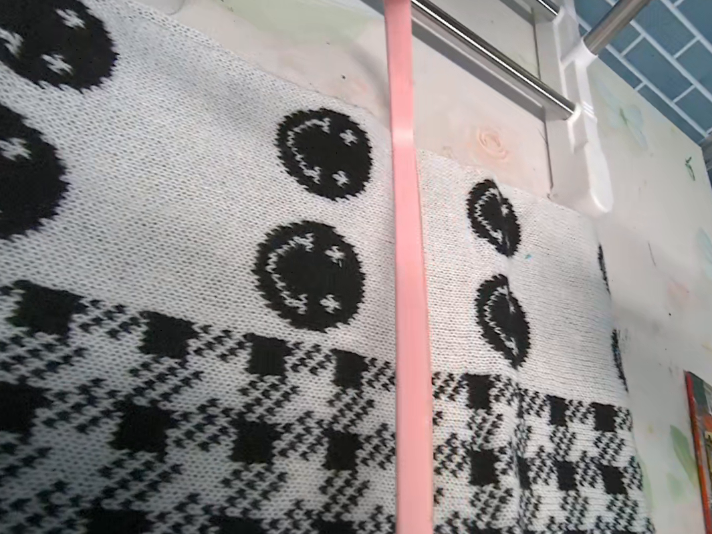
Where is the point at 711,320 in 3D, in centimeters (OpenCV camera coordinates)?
(39.7, 5.6, 44.7)

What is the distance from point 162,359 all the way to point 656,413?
1.231 ft

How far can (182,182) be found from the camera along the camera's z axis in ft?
0.72

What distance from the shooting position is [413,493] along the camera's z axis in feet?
0.27

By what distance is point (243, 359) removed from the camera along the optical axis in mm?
201

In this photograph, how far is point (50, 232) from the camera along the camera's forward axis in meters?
0.19

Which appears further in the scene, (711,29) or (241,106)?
(711,29)

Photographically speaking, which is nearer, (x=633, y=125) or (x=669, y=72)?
(x=633, y=125)

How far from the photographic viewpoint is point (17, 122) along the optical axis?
199 mm

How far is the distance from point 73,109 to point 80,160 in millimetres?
23

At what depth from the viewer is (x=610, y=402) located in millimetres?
283

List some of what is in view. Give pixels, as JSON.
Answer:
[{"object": "pink hanger", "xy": [406, 208]}]

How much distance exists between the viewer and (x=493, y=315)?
0.864ft

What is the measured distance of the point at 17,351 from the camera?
0.557ft

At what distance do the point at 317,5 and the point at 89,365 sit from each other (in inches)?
10.91

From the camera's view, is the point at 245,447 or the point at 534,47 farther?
the point at 534,47

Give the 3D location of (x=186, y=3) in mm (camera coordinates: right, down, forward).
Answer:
(-99, -149, 290)

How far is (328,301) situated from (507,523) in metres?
0.14
